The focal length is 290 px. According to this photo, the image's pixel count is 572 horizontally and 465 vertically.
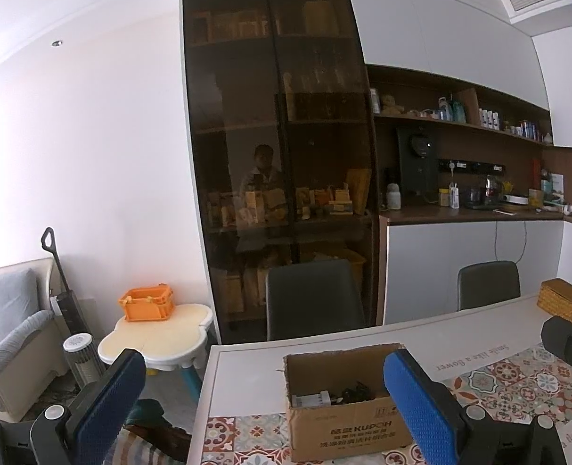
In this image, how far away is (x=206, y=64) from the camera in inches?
45.39

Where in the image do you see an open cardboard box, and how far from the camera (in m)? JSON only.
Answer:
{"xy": [346, 408], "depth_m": 0.363}

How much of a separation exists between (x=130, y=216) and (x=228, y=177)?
749 mm

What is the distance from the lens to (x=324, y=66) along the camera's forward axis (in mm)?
1224

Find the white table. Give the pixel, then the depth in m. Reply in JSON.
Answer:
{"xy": [363, 335], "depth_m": 0.806}

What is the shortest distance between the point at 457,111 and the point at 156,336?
2.154 metres

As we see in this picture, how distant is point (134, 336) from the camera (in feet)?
4.257

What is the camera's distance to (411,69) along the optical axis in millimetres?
1219

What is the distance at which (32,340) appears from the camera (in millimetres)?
1153

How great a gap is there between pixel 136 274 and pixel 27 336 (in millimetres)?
846

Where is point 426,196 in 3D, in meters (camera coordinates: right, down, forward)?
(0.852, -0.234, 1.608)

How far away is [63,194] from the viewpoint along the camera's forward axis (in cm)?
151.0

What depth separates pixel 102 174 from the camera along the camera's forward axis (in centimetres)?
152.8

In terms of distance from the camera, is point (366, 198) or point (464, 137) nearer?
point (366, 198)

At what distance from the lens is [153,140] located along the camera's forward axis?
1.535 meters

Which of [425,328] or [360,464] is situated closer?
[360,464]

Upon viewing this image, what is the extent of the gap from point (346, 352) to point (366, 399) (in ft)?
0.361

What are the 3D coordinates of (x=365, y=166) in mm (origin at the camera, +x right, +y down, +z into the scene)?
(386, -323, 1346)

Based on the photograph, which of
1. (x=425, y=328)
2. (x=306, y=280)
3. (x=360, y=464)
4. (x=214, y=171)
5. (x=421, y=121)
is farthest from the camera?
(x=421, y=121)
